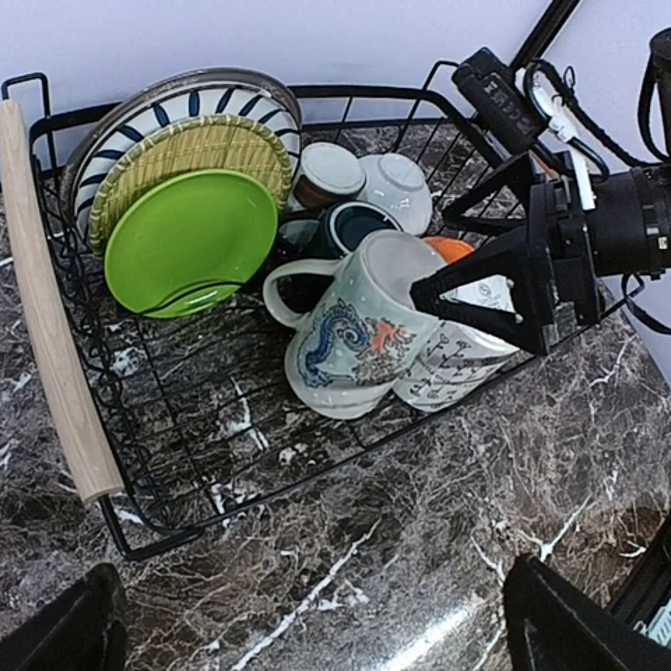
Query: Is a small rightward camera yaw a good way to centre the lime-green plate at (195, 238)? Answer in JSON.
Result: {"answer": "no"}
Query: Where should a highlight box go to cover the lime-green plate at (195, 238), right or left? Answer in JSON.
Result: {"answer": "left"}
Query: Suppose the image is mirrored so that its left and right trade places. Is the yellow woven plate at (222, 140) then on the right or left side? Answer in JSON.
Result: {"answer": "right"}
